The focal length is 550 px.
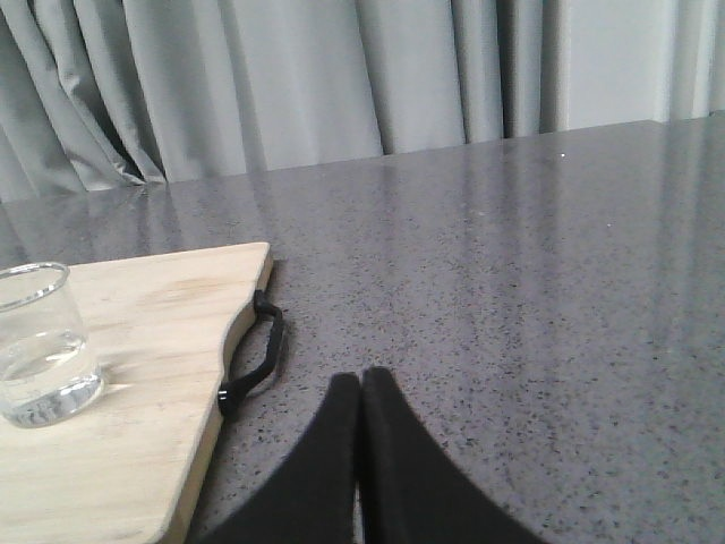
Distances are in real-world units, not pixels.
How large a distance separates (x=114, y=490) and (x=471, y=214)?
0.352m

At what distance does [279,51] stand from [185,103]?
0.138 meters

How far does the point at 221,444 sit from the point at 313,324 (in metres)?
0.104

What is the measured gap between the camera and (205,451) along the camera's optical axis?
23.3 centimetres

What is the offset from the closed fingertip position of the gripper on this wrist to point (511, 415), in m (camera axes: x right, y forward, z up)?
(0.062, 0.124, -0.036)

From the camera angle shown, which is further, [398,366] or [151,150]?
[151,150]

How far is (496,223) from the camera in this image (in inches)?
17.83

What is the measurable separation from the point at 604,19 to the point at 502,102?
14.8 cm

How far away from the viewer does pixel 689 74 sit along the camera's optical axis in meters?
0.687

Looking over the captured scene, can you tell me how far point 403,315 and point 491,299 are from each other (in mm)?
54

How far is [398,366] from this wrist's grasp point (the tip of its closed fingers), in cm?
17.1

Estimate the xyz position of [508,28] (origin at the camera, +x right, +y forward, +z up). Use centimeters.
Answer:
(17.6, 69.5, 28.7)

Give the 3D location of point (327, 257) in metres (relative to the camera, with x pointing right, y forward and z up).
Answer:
(-0.030, 0.434, 0.002)

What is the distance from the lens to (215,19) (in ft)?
2.277

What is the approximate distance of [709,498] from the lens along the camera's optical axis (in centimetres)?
19.1

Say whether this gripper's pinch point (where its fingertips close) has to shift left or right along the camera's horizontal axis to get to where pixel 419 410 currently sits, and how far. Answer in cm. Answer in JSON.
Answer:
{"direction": "right", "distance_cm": 2.3}

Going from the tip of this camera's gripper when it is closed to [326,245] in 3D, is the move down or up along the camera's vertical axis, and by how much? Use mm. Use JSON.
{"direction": "up", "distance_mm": 44}

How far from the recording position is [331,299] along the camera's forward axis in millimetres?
368

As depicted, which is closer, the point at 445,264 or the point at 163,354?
the point at 163,354

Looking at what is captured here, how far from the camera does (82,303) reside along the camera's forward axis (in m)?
0.371

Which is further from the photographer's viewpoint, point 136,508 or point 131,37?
point 131,37

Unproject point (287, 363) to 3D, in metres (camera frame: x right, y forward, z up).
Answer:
(-0.044, 0.303, -0.057)

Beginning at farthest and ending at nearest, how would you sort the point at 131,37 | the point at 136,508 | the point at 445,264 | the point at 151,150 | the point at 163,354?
the point at 151,150 > the point at 131,37 > the point at 445,264 > the point at 163,354 > the point at 136,508

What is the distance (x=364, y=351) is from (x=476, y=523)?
238 mm

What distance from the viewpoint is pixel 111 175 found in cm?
74.8

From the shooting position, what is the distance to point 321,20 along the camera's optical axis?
2.207 ft

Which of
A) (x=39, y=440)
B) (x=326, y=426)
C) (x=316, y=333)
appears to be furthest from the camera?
(x=316, y=333)
